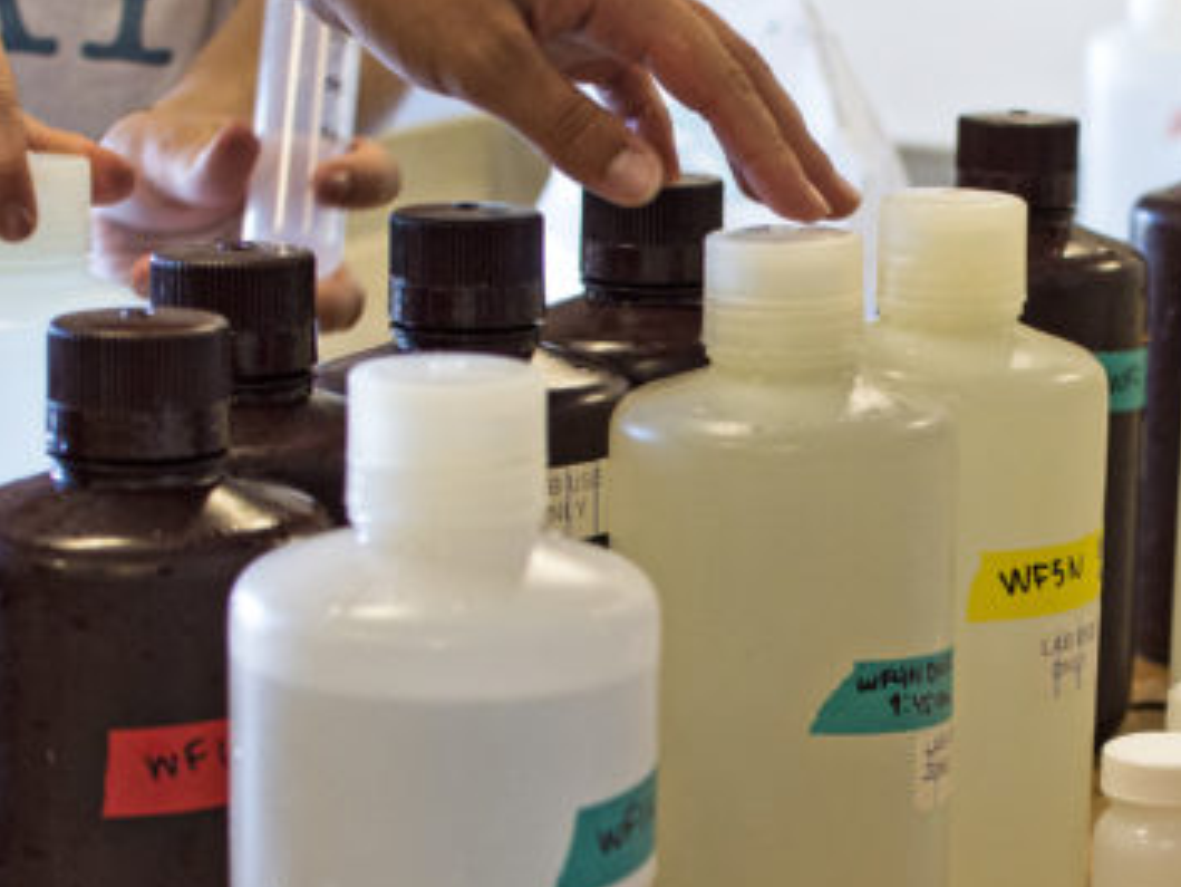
- Tell me the distance from the camera to the black lid at (138, 386). In cm, please.
= 92.6
- Quick check: width of the black lid at (138, 386) (cm)?
= 3.9
- Is the breadth of the bottle cap at (245, 302) smaller than 7 cm? (Y/N)
= Y
- how far apart the black lid at (138, 386) and the dark brown bottle at (98, 804)
In cm, please.
= 9.2
